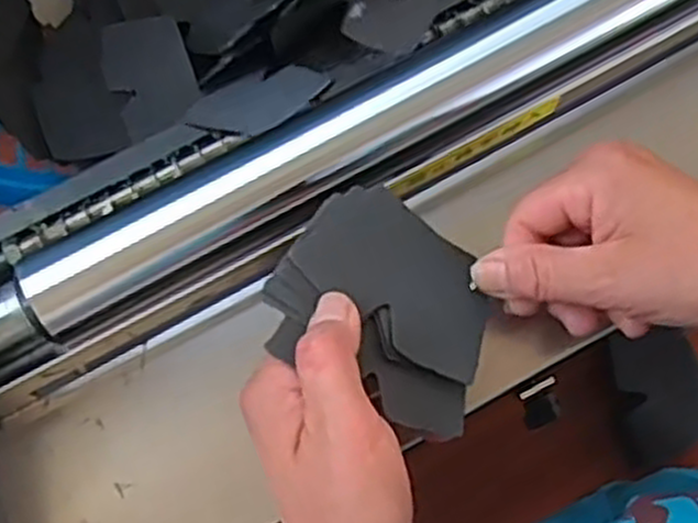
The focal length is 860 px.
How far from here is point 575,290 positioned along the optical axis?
0.324 meters

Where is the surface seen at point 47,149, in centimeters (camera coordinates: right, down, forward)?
(-18.3, -6.8, 53.0)

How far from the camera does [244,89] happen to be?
476 millimetres

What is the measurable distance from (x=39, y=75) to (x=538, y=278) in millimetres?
353

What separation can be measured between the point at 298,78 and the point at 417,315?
0.180 metres

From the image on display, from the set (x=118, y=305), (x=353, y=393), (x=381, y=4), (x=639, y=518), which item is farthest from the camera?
(x=381, y=4)

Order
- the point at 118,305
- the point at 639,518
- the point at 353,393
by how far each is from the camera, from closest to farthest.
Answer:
the point at 353,393
the point at 639,518
the point at 118,305

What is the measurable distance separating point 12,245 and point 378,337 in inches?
8.44

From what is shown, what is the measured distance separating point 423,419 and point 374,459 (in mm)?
51

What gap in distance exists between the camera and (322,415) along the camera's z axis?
295 mm

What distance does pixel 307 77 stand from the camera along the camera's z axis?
460 mm

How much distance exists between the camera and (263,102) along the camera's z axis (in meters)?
0.461

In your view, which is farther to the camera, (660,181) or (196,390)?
(196,390)

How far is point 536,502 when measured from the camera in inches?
21.51

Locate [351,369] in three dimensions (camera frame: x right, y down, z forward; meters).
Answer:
(0.001, 0.038, 0.303)

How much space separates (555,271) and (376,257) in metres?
0.070

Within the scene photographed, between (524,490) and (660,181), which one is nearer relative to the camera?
(660,181)

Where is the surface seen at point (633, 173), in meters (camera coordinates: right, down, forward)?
(0.105, -0.033, 0.316)

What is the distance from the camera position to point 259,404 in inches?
12.35

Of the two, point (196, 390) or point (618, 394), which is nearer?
point (196, 390)

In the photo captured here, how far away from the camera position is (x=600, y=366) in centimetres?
54.6

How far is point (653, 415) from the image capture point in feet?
1.775

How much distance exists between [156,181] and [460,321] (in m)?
0.187
